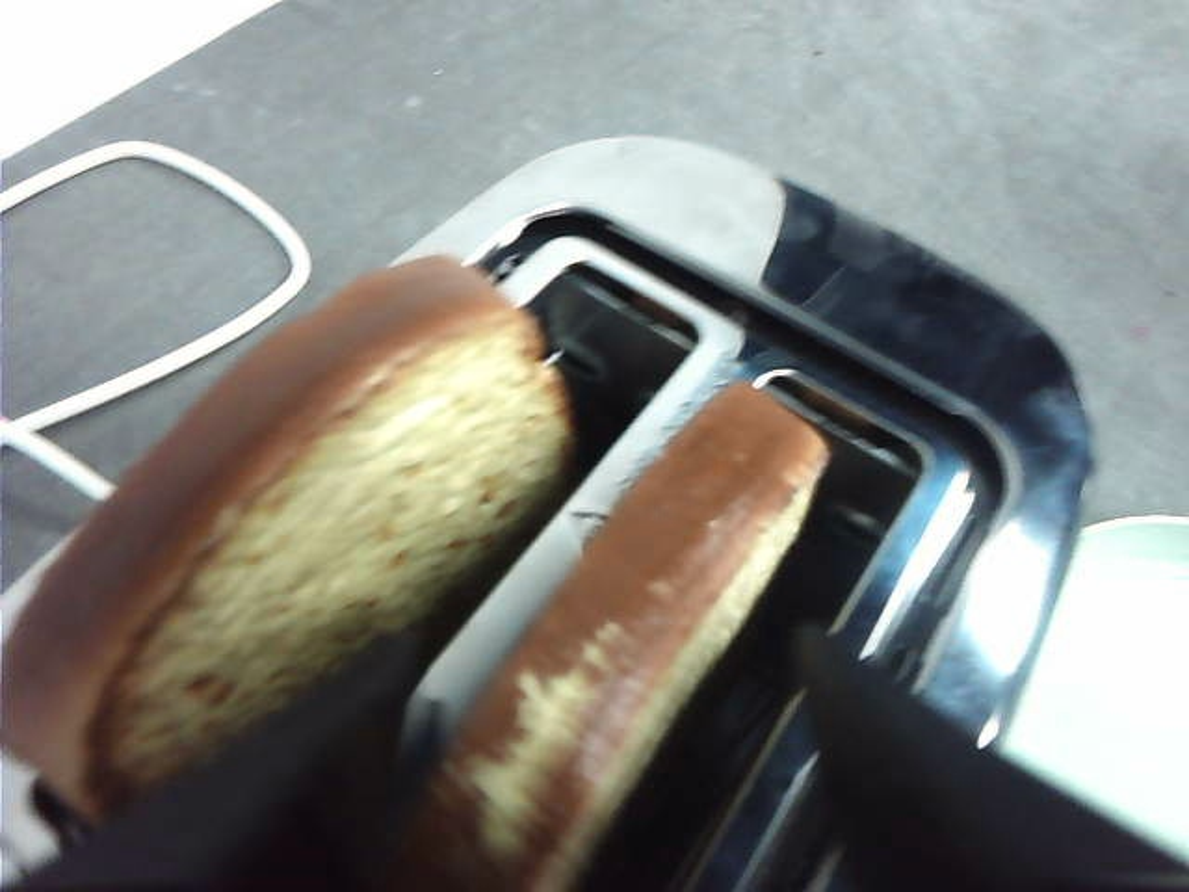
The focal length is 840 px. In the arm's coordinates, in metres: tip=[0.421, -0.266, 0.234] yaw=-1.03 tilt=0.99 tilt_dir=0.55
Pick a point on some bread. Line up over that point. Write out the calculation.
Bread: pixel (641, 614)
Going straight down, the gripper lands at: (615, 649)
Error right in the image ≈ 0.003 m
Error up in the image ≈ -0.004 m
Image right, in the arm's axes = (cos(yaw), sin(yaw)) = (cos(-1.03), sin(-1.03)) = (0.515, -0.857)
Image up, in the arm's axes = (-sin(yaw), cos(yaw)) = (0.857, 0.515)
Move = error right × image right + error up × image up = 0.003 × (0.515, -0.857) + (-0.004) × (0.857, 0.515) = (-0.002, -0.005) m
Goal = tip + move = (0.421, -0.266) + (-0.002, -0.005) = (0.419, -0.271) m
Distance to move = √((-0.002)² + (-0.005)²) = 0.005 m
Already lined up (within 0.02 m)? 0.005 < 0.02, so yes
